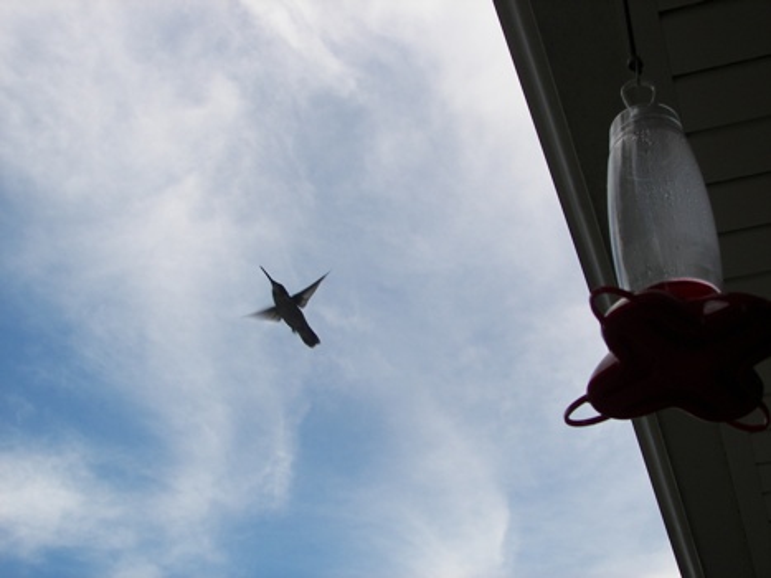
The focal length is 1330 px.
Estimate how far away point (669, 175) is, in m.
0.397
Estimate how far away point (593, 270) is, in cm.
48.2
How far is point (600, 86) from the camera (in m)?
0.447
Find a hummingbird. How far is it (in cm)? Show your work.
Position in the image: (291, 309)
Edge pixels: (260, 266), (317, 344)
Apparent size = √((317 - 260)² + (344 - 266)²) = 97 px
Physical size ≈ 8.5 cm
Distance from the camera = focal length × physical size / apparent size = 1330 × 8.5 / 97 = 116.5 cm
